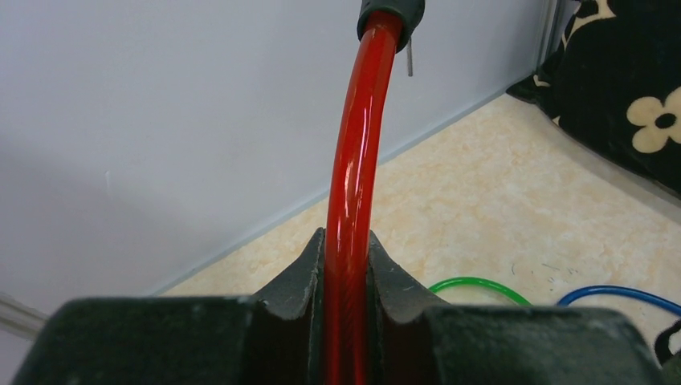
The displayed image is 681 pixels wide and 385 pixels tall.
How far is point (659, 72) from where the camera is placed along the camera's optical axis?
0.499 m

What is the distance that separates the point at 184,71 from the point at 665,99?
27.47 inches

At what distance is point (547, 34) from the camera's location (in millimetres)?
805

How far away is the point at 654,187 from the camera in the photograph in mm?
586

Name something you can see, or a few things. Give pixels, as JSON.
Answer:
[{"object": "cable", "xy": [353, 208]}]

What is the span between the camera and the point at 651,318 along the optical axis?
1.514 ft

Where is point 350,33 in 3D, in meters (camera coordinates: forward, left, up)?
(0.586, -0.007, 0.270)

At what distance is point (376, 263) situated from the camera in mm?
102

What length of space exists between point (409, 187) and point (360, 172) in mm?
625

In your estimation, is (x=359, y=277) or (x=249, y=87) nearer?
(x=359, y=277)

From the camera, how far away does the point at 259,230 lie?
0.719m

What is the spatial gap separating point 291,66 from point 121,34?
236 millimetres

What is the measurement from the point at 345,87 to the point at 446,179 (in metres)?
0.270

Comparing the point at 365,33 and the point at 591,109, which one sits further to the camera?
the point at 591,109

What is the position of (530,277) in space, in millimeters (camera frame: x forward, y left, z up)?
(533, -285, -132)

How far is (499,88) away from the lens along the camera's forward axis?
84.6 cm

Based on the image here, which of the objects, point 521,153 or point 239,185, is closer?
point 239,185

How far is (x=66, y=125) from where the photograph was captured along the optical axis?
0.463m
